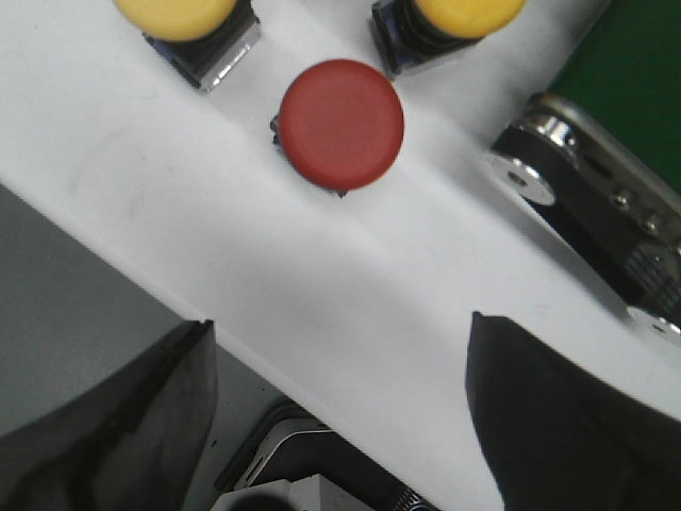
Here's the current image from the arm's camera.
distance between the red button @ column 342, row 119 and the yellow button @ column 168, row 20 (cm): 5.6
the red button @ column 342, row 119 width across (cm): 3.8
